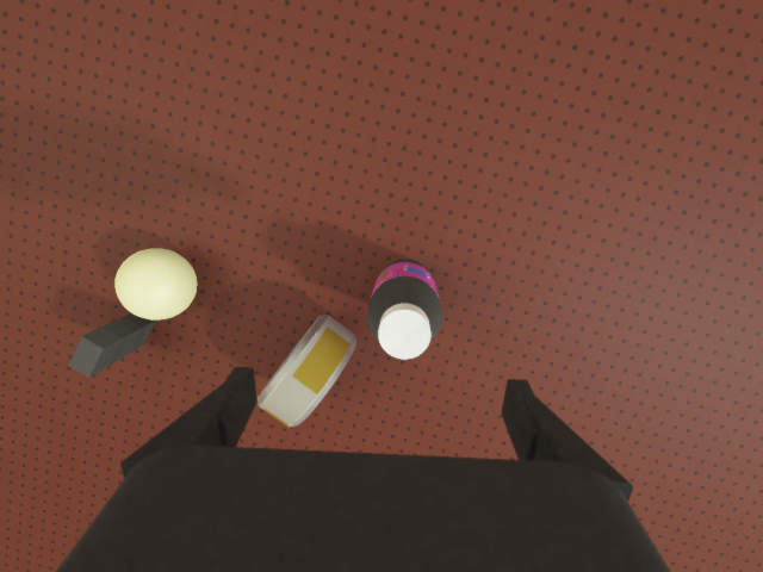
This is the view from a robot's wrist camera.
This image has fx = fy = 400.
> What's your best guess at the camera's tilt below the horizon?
76 degrees.
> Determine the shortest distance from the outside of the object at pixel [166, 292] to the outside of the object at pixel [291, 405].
9 cm.
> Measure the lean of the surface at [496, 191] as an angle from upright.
90 degrees.
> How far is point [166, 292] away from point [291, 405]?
13 cm.
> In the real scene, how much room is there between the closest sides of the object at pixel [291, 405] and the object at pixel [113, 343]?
12 cm.
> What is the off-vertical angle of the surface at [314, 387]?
72 degrees.
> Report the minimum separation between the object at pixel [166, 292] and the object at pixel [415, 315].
14 cm.
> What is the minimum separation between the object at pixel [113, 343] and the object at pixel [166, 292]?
2 cm.
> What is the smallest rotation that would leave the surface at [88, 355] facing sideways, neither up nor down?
90 degrees.
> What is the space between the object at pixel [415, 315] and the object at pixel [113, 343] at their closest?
20 cm.
